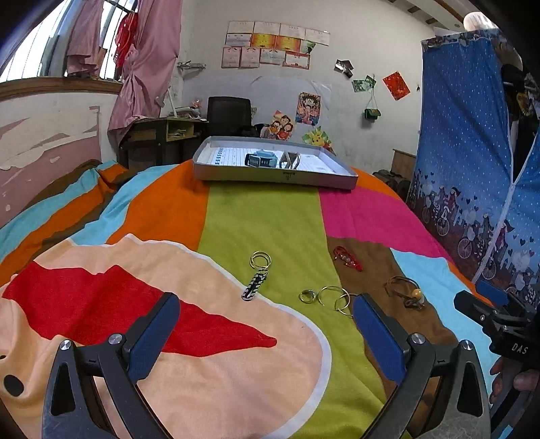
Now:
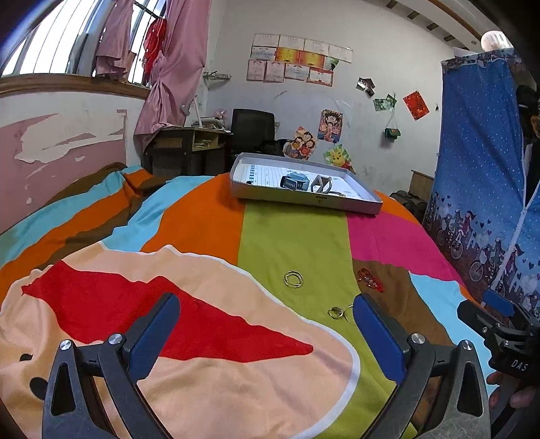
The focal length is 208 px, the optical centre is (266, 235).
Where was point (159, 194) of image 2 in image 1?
[128, 185]
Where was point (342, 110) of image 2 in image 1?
[320, 92]
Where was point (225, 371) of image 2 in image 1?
[177, 367]
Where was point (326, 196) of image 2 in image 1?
[295, 172]
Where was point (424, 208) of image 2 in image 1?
[407, 186]
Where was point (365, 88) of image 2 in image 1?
[343, 70]
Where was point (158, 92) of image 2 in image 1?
[131, 85]
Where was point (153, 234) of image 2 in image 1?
[119, 225]
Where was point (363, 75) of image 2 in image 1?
[341, 57]
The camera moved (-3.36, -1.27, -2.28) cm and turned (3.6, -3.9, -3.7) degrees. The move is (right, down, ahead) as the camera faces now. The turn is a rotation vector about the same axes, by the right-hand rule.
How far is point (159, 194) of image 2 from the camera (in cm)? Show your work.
In image 1: (128, 185)
Lens distortion: too large to triangulate
Depth by eye ≈ 49.7 cm
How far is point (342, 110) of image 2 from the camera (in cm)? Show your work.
In image 1: (320, 92)
Lens distortion: too large to triangulate
Depth by eye ≈ 184.5 cm
